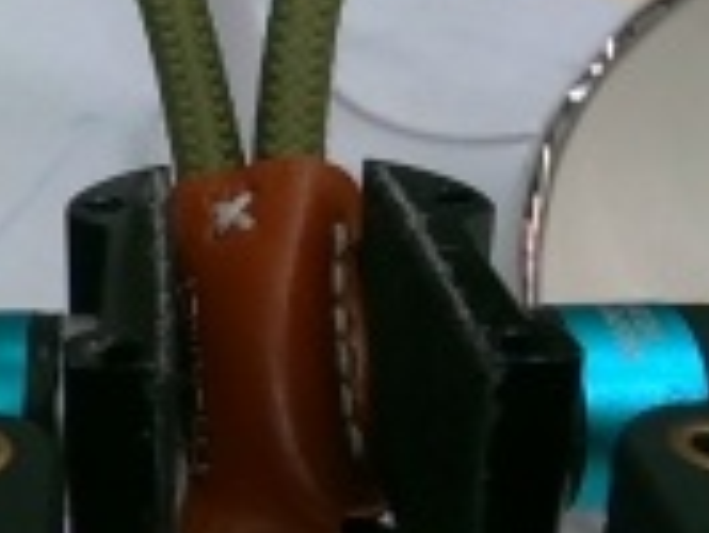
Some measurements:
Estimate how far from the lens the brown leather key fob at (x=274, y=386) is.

9.0cm

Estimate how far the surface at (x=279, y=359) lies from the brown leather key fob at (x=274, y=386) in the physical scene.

0.2cm

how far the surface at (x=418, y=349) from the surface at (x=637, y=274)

16.7cm

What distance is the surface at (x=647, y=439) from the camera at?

7.2cm

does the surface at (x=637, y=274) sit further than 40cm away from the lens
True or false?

false

